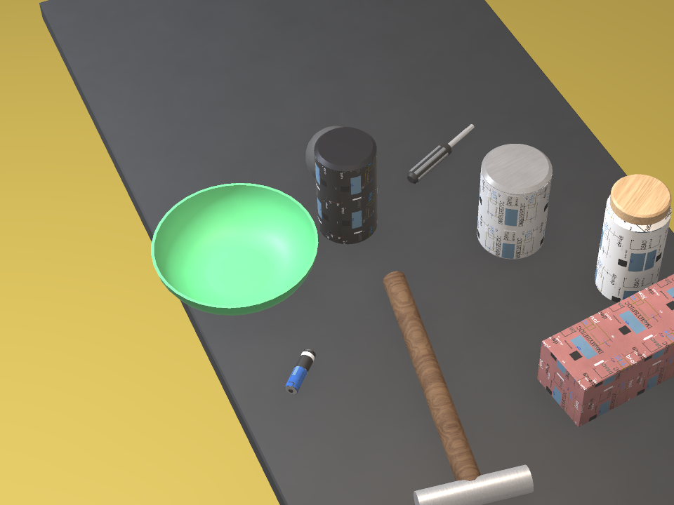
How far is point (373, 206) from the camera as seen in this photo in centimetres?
159.7

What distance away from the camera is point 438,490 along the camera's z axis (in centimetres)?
138.2

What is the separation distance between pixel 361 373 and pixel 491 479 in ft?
0.625

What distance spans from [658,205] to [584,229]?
0.578ft

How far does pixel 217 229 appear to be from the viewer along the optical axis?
5.339 feet

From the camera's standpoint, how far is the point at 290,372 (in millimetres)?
1510

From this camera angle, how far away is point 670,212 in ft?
4.849

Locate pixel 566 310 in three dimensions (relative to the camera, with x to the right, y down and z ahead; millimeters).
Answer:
(241, 61, 1554)

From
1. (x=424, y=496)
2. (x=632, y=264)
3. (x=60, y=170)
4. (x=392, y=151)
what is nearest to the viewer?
(x=424, y=496)

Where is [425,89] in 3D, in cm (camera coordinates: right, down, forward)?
(10.6, -19.7, 178.4)

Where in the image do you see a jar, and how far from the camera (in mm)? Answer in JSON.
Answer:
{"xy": [632, 236], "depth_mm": 1471}

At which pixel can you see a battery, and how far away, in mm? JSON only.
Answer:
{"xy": [300, 371], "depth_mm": 1494}

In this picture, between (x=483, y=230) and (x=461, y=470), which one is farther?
(x=483, y=230)

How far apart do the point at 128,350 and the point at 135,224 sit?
29.5cm

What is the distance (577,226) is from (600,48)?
1.475 metres

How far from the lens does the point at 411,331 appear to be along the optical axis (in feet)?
4.955

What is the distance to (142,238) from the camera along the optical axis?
2717mm

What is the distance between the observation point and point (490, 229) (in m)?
1.576

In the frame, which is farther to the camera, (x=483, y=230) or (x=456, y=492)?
(x=483, y=230)
